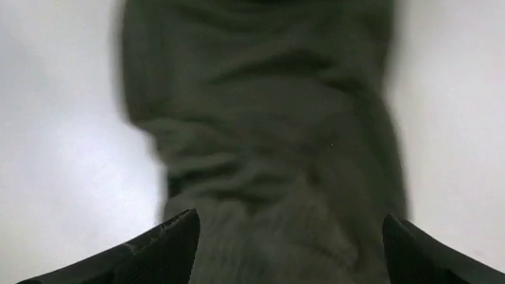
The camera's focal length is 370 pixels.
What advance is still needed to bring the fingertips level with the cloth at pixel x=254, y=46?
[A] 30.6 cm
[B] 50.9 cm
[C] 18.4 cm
[C]

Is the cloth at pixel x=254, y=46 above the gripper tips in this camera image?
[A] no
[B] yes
[B]

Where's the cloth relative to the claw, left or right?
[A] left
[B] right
[A]

